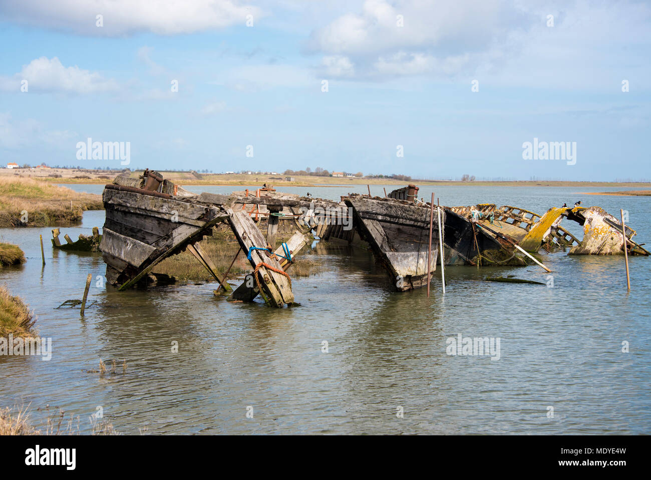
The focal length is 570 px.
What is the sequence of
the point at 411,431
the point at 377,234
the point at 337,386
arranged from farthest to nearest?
the point at 377,234
the point at 337,386
the point at 411,431

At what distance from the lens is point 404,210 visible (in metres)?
19.2

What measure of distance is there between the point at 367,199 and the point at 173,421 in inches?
451

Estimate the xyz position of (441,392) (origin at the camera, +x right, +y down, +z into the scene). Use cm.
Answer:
(204, 269, 1002)

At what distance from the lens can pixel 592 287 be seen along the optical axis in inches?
867

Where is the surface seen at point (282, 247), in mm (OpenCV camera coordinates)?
(-1262, 221, 16766)

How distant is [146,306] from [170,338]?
383 cm

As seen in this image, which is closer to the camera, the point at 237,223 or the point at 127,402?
the point at 127,402

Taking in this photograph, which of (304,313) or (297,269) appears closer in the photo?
(304,313)

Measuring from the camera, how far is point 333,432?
8297 millimetres

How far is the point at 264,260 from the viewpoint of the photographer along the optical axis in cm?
1552

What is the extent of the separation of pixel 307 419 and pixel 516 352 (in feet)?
19.9

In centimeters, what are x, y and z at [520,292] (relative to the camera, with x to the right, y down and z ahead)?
(716, 193, 2089)

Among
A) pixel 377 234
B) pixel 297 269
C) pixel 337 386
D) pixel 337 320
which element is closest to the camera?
pixel 337 386

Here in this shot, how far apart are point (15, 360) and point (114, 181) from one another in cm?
813

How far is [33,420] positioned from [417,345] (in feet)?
26.6

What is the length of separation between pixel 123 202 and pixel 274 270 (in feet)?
18.4

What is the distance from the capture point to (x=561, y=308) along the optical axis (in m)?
17.9

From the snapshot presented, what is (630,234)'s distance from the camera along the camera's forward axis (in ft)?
103

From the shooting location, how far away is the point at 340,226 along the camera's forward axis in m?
35.4

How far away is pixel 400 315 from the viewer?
16.4 meters

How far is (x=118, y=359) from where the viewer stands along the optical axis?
37.6 feet

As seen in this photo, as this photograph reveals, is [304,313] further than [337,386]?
Yes
